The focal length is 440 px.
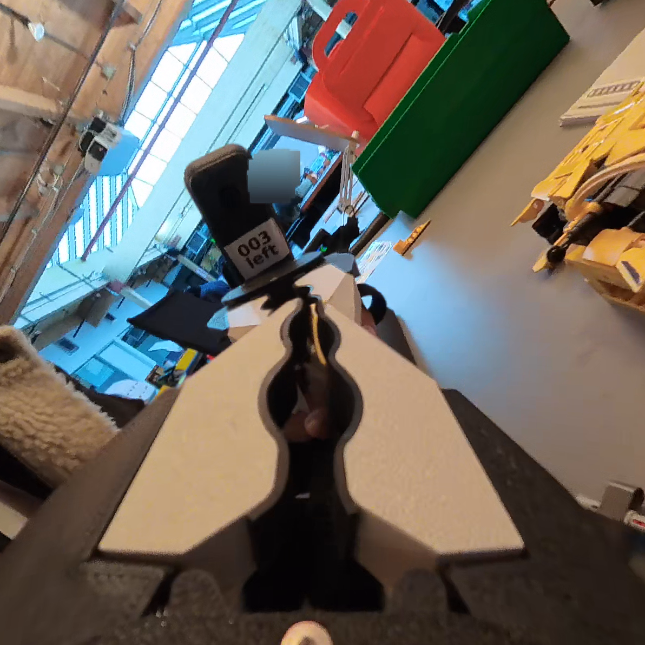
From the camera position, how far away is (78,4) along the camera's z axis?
414.1cm

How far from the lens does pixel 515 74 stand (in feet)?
1.805

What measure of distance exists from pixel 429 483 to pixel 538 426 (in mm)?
154

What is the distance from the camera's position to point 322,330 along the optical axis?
12.4 cm

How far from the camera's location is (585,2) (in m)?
0.589

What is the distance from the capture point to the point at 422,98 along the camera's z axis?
55.2cm

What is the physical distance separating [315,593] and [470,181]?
1.515 ft

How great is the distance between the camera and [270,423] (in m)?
0.085

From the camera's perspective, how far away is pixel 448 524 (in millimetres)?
66

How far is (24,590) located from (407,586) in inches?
2.04

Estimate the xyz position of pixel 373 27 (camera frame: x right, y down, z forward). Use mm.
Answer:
(113, -658, 1032)

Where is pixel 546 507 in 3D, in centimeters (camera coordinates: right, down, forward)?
(3.6, 3.0, 6.8)

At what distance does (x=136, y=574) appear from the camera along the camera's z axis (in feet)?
0.192

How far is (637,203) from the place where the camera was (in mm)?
187

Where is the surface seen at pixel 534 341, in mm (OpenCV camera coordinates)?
(116, 12, 242)
